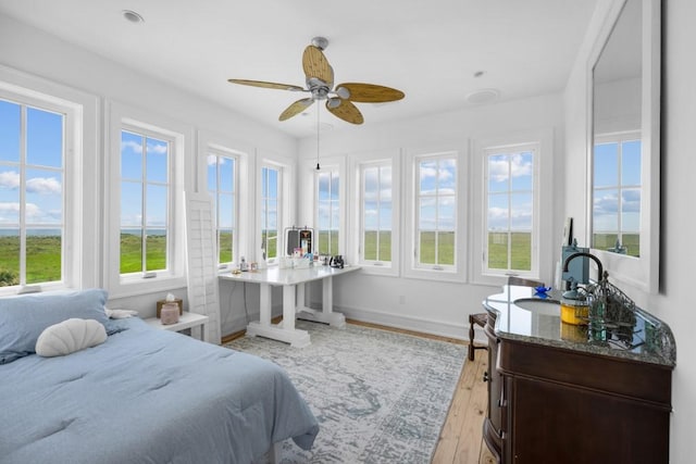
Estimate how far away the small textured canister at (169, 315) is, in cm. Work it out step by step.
Opposite edges: (170, 302), (170, 325)
Actual size ≈ 20.8 cm
Apparent size = 325 − 302 = 23 px
Focal length ≈ 310 px
Distance from the camera = focal length × actual size ÷ apparent size = 310 × 20.8 ÷ 23 = 280.3 cm
